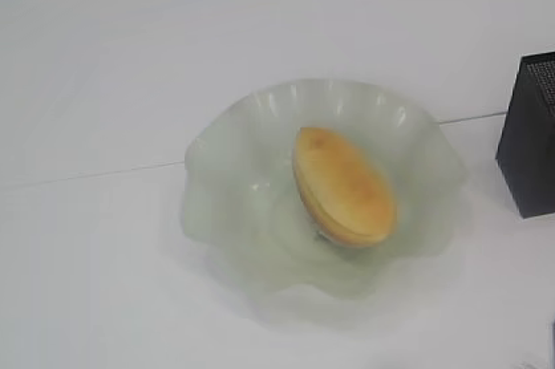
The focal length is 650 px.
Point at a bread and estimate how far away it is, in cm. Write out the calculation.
Location: (347, 197)
Edge pixels: (310, 213), (368, 162)
Span in the image = √((368 - 310)² + (213 - 162)²) = 77 px
Actual span ≈ 5.9 cm
Depth = focal length × actual span / span in the image = 650 × 5.9 / 77 = 49.8 cm
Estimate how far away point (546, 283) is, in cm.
51.3
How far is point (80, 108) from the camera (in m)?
0.611
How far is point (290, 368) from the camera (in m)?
0.471
